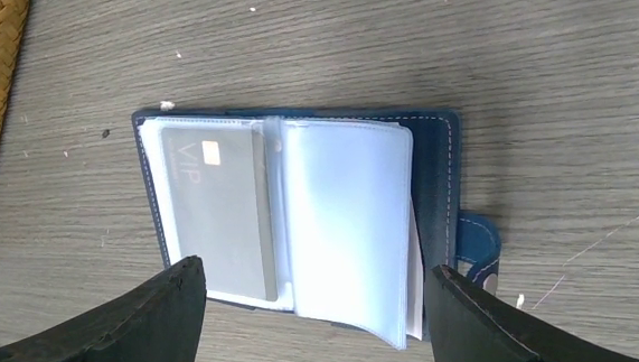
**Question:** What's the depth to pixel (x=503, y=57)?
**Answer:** about 0.174 metres

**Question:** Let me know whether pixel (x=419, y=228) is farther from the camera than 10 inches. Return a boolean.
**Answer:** false

